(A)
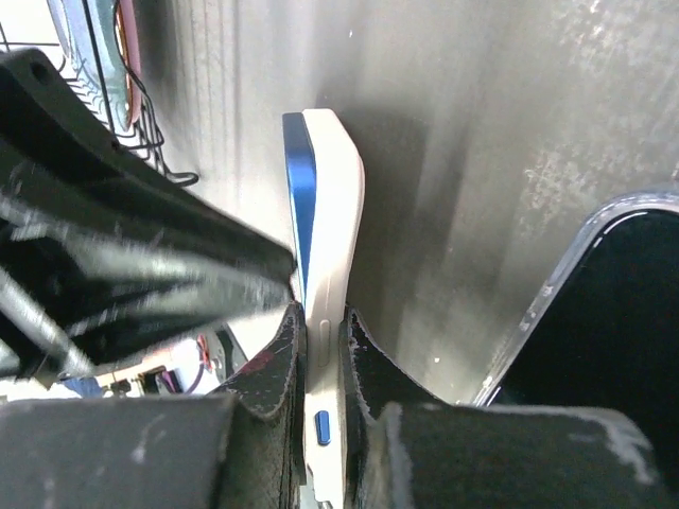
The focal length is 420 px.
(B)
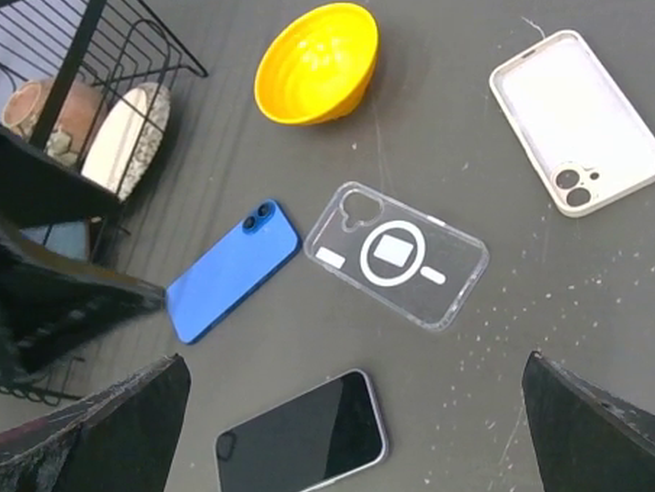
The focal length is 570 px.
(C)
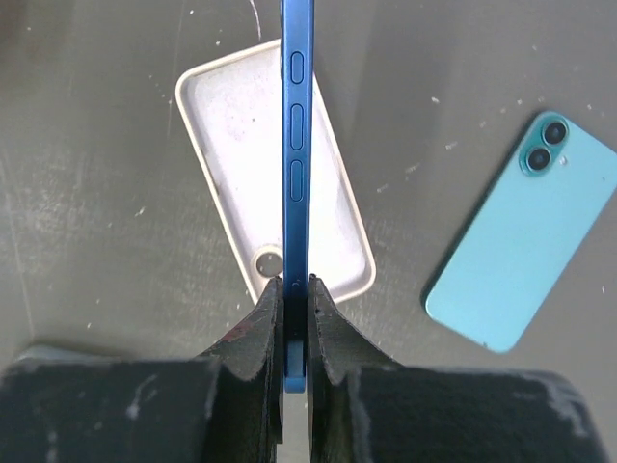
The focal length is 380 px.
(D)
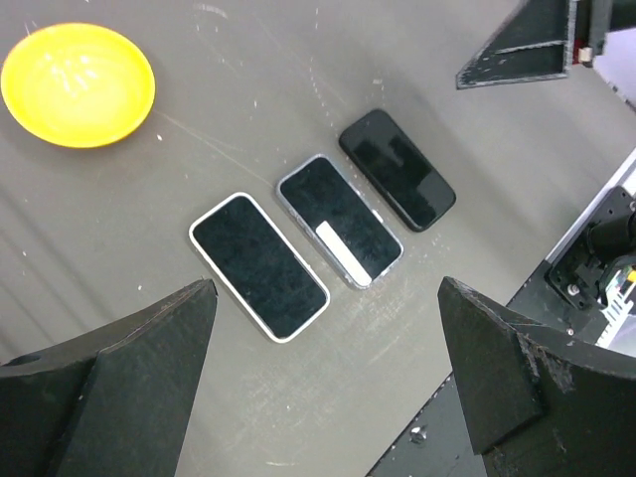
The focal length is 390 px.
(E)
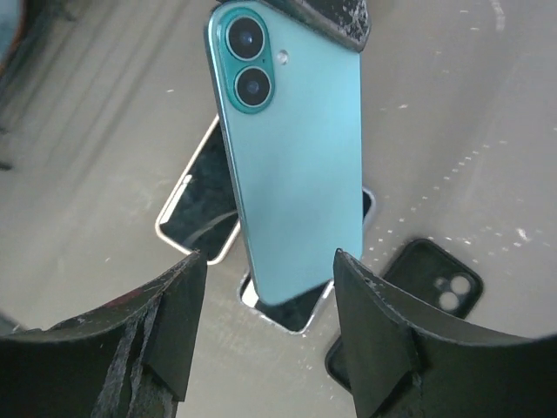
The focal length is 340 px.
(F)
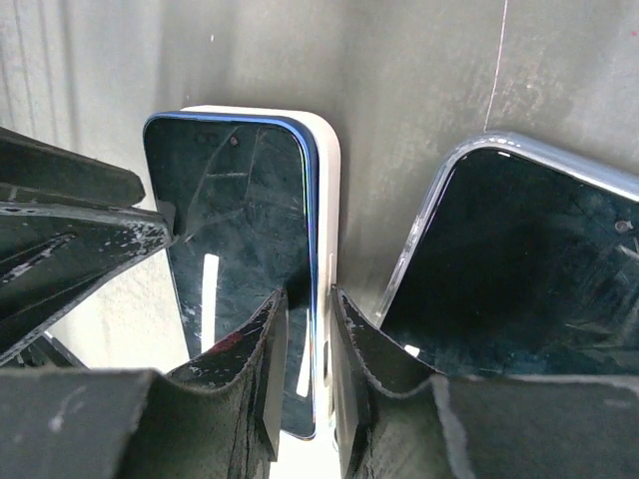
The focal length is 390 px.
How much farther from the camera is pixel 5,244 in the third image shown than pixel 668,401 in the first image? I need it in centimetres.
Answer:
14.2 centimetres
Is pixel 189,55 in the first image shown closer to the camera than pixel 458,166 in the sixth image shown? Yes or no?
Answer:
no
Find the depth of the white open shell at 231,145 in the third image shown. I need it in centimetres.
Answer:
about 21.8 centimetres
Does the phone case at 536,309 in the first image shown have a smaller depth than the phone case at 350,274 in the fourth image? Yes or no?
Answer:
yes
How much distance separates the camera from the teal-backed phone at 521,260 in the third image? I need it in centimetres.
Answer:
about 24.1 centimetres
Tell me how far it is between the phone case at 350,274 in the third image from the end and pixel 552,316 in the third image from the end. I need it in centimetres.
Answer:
about 26.3 centimetres
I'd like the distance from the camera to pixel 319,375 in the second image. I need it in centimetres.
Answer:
about 44.1 centimetres
